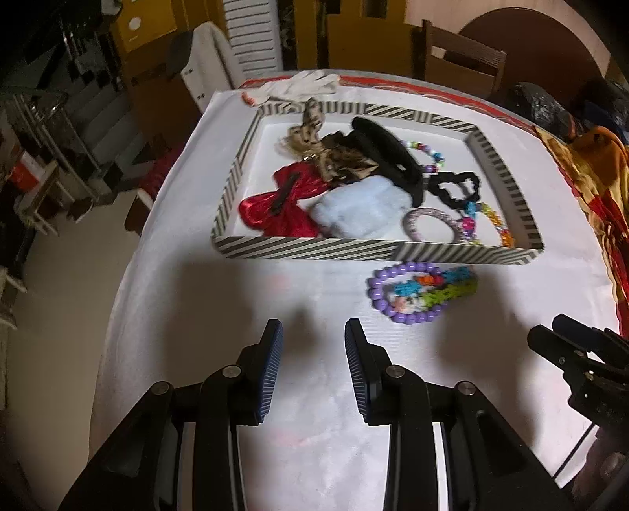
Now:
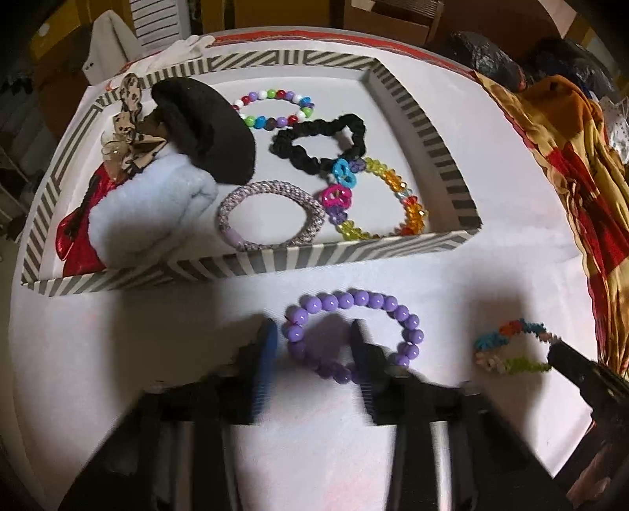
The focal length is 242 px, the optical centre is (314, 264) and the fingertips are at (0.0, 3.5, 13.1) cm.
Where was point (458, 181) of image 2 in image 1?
[531, 222]
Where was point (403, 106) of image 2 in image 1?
[497, 168]
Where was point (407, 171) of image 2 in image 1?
[500, 212]
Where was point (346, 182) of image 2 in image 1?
[472, 217]
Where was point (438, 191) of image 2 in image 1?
[519, 227]
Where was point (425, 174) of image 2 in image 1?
[511, 216]
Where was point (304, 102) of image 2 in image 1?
[437, 156]
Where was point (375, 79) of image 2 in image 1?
[476, 142]
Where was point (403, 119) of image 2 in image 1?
[496, 177]
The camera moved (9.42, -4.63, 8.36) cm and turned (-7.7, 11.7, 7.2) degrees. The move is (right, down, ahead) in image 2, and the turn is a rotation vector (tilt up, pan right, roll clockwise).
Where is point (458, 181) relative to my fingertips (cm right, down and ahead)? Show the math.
Match in image 1: (531, 222)
Lens distortion: too large to triangulate
Depth by eye ≈ 13.7 cm
Right of the camera ≈ 9.8 cm
Down from the camera ≈ -5.6 cm
Offset = (right, down, depth) − fingertips = (9.8, -5.6, 13.7) − (0.0, 3.5, 13.1) = (9.8, -9.1, 0.6) cm
Would the fingertips close on that exact spot? no
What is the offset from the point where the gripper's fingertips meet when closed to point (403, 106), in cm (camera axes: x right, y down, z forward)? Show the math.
Match in image 1: (497, 168)
Lens distortion: too large to triangulate
Depth by eye ≈ 17.6 cm
Right of the camera ≈ 8.1 cm
Down from the camera ≈ -14.4 cm
Offset = (right, down, depth) − fingertips = (8.1, -14.4, 17.6) − (0.0, 3.5, 13.1) = (8.1, -17.9, 4.5) cm
Would the fingertips close on that exact spot? no
